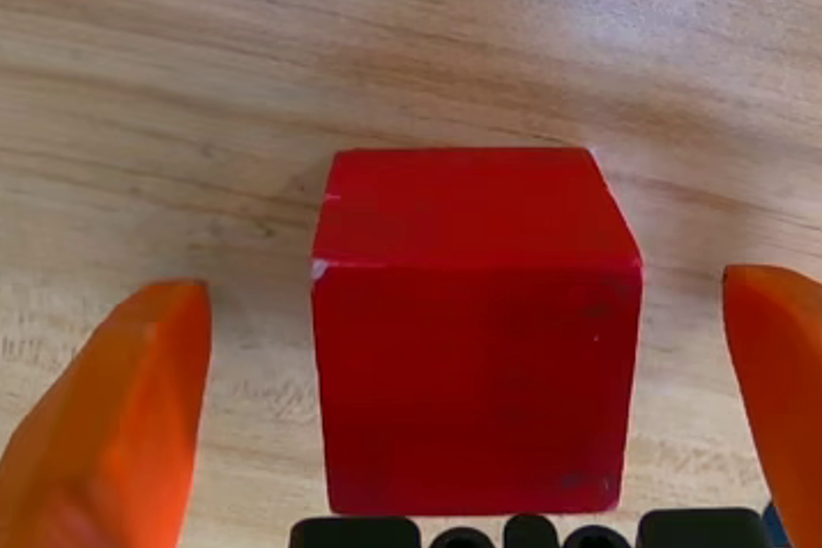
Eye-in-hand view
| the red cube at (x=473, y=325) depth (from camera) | 10.7 centimetres |
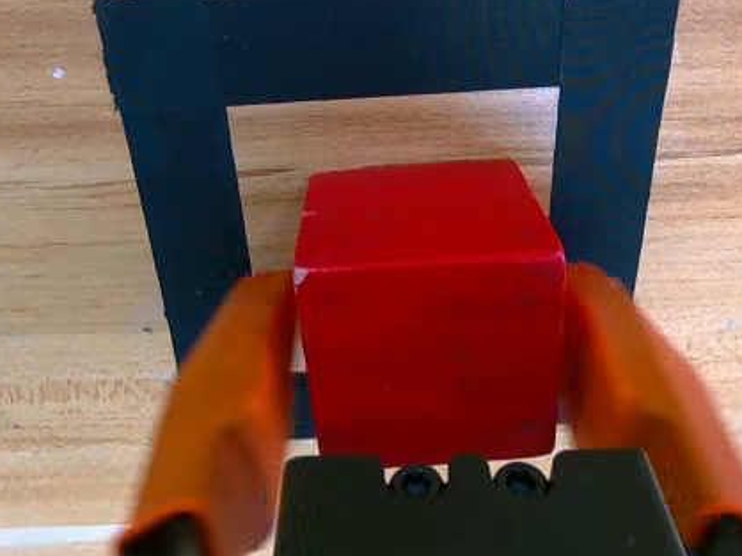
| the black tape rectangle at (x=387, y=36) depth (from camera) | 12.5 centimetres |
